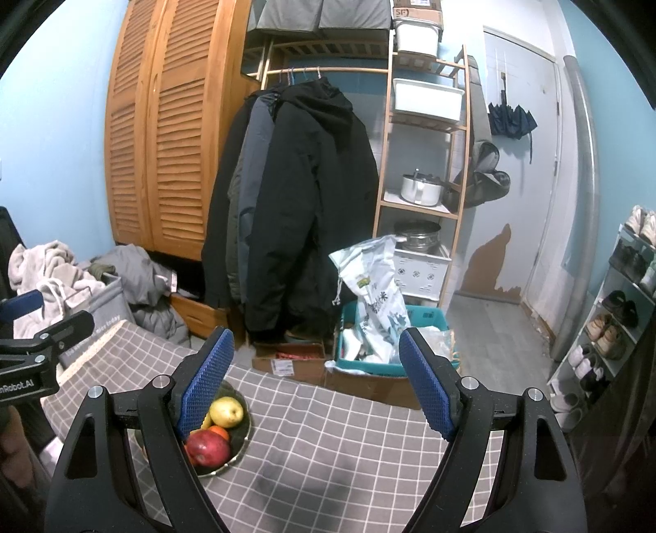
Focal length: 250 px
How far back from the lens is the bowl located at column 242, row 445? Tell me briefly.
Estimated at 0.332m.
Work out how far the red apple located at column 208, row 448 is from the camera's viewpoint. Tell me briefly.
It's about 0.295m away.
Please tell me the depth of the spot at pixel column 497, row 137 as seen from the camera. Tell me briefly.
Looks like 1.153m.
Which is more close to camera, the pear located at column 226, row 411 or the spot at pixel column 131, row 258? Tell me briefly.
the pear located at column 226, row 411
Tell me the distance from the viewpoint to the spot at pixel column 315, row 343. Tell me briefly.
It's 0.963m away.
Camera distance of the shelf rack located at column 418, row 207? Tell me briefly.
It's about 0.788m away.
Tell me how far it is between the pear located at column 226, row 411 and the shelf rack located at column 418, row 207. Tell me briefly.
0.792m
